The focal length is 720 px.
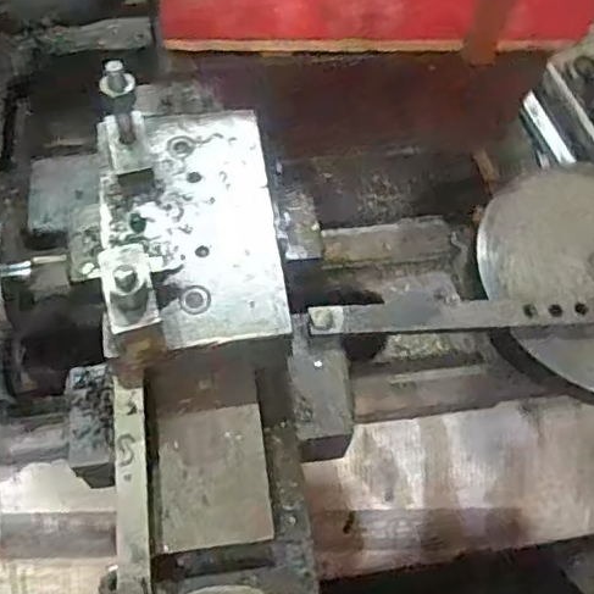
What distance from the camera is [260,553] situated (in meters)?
0.435

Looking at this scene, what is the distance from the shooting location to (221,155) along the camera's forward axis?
0.493 metres

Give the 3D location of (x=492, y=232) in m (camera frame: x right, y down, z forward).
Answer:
(0.146, -0.049, 0.545)

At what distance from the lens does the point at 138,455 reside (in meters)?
0.421

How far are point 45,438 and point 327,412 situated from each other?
0.187 metres

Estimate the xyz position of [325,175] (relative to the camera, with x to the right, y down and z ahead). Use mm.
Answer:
(28, -125, 726)

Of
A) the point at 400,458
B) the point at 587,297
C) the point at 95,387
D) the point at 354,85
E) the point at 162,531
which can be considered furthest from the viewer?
the point at 354,85

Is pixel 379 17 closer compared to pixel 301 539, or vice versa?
pixel 301 539

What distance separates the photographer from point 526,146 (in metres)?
0.770

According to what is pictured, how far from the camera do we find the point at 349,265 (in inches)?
22.31

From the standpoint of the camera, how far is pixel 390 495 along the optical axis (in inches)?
22.79

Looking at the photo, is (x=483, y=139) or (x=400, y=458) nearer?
(x=400, y=458)

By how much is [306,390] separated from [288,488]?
0.063 m

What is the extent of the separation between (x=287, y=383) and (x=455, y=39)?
0.318 m

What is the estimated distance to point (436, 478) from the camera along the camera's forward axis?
58.3 cm

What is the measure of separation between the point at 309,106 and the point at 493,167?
0.685 ft

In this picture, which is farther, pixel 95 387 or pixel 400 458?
pixel 400 458

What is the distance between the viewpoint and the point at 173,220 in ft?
1.537

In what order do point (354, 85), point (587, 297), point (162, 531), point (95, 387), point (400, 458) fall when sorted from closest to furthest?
1. point (162, 531)
2. point (95, 387)
3. point (587, 297)
4. point (400, 458)
5. point (354, 85)

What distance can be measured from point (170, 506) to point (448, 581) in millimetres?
299

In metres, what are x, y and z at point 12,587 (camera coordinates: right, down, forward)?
(-0.214, 0.216, 0.553)

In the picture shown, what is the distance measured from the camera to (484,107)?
729 millimetres

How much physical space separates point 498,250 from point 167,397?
0.863 feet
